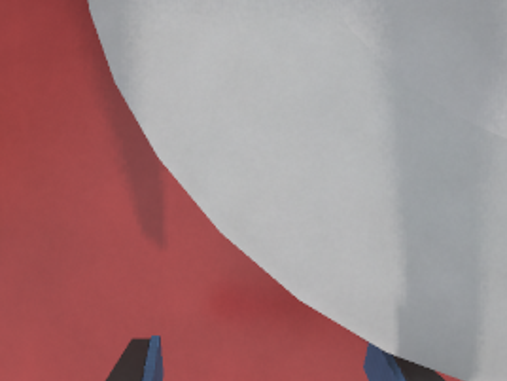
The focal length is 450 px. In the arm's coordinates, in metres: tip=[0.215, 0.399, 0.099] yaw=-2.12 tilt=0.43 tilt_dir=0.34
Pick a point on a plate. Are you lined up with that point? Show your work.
Plate: pixel (424, 95)
Where the gripper would land: (279, 333)
Error right in the image ~ 0.037 m
Error up in the image ~ 0.064 m
Image right, in the arm's axes = (cos(yaw), sin(yaw)) = (cos(-2.12), sin(-2.12)) = (-0.522, -0.853)
Image up, in the arm's axes = (-sin(yaw), cos(yaw)) = (0.853, -0.522)
Move = error right * image right + error up * image up = 0.037 * (-0.522, -0.853) + 0.064 * (0.853, -0.522) = (0.035, -0.065) m
New position = tip + move = (0.215, 0.399) + (0.035, -0.065) = (0.250, 0.334) m
Length of the move = sqrt(0.035**2 + (-0.065)**2) = 0.074 m
Lined up (within 0.02 m)? 0.074 >= 0.02, so no
